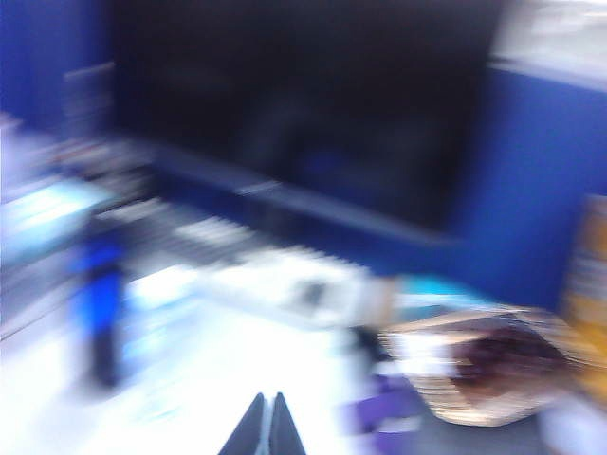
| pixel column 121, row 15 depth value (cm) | 66.8 |
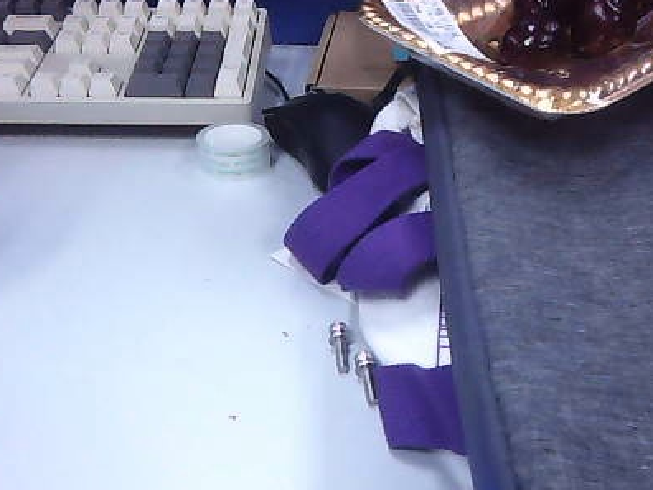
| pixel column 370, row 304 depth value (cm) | 31.8 |
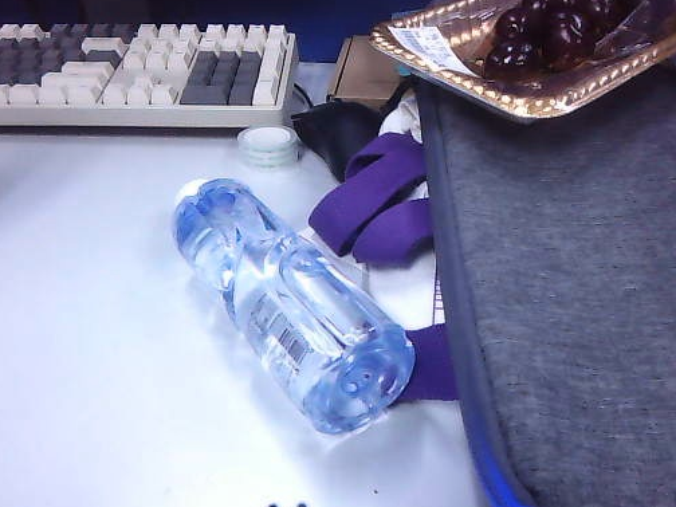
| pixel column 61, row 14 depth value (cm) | 68.4 |
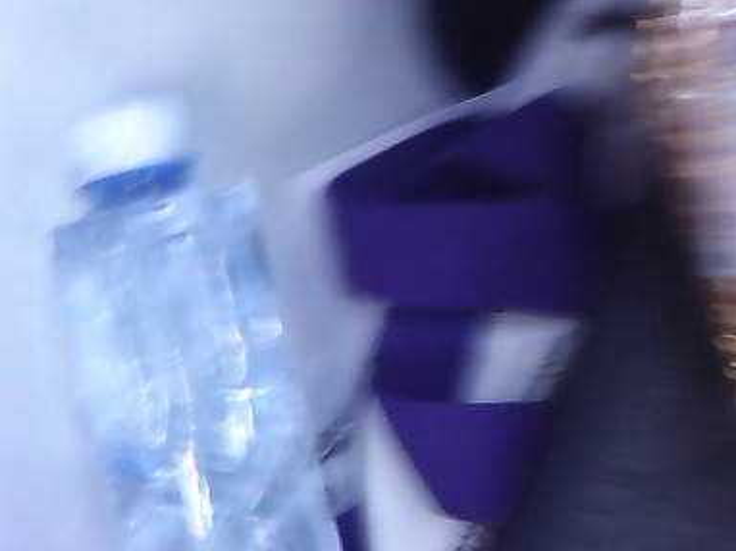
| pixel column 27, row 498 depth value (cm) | 26.0 |
